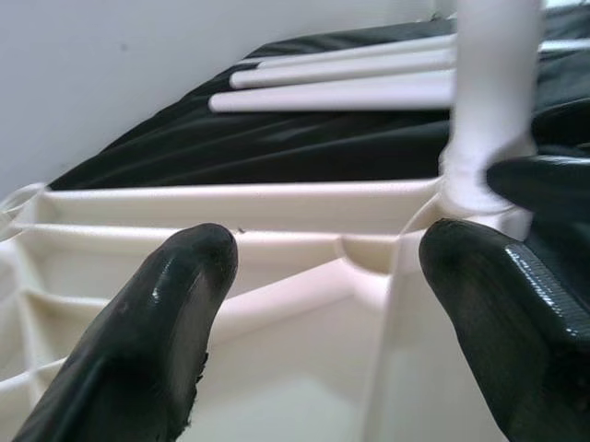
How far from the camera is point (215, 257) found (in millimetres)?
84

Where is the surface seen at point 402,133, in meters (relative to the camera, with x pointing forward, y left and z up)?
(0.410, -0.115, 0.094)

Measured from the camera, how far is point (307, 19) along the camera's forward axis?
83.9 centimetres

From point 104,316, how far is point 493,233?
7.5 cm

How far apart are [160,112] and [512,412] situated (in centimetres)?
65.5

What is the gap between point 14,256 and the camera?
322 mm

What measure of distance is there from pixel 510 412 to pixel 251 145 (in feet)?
1.514

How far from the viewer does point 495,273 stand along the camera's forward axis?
0.068m

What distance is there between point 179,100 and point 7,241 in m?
0.394

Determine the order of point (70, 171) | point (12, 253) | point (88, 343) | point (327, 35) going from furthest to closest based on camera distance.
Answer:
1. point (327, 35)
2. point (70, 171)
3. point (12, 253)
4. point (88, 343)

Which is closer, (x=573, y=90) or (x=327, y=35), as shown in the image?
(x=573, y=90)

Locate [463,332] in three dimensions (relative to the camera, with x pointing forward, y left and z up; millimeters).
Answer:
(81, -36, -25)

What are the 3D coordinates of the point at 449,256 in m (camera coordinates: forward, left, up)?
(0.085, -0.035, -0.008)

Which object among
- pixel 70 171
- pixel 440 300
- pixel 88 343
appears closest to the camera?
pixel 88 343

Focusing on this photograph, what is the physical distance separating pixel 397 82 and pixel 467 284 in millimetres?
422

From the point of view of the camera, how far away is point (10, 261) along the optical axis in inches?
12.55

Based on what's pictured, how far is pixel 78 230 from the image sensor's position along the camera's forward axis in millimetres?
337

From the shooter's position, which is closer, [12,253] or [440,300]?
[440,300]

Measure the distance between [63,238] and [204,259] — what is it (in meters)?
0.331

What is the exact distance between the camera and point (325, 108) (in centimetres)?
51.1

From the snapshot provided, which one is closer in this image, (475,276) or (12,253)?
(475,276)

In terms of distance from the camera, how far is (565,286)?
61 mm

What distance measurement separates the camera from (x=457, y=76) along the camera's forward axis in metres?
0.194
